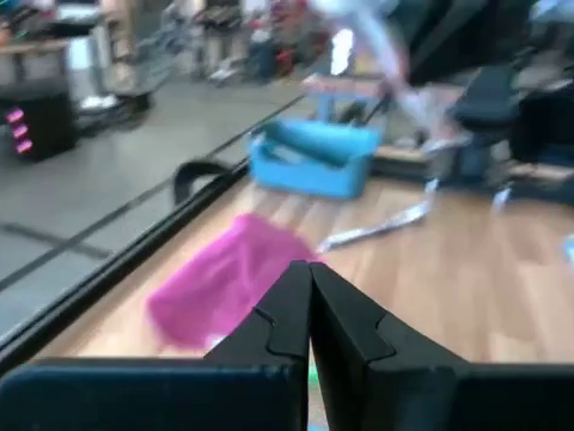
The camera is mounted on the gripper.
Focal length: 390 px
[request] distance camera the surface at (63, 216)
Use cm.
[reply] Looks like 244.0 cm.
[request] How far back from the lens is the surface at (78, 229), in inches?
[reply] 90.6 in, roughly.
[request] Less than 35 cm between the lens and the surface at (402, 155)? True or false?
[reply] false
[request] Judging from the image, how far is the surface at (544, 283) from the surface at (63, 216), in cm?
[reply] Best guess: 264.9 cm.
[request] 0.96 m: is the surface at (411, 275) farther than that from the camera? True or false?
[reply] false
